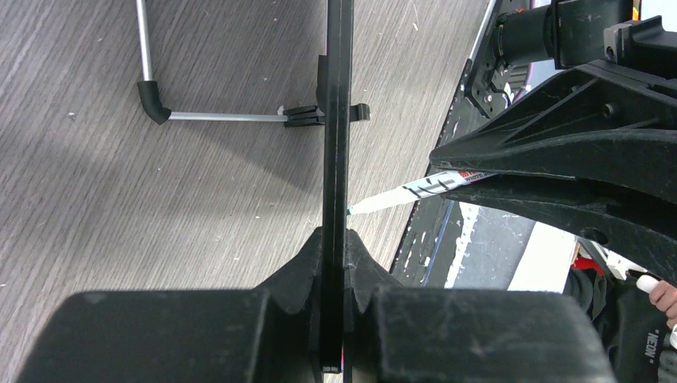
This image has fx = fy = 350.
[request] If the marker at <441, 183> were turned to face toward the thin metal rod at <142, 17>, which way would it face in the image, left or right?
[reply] left
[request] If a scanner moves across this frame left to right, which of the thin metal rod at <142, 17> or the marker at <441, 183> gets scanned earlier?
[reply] the thin metal rod
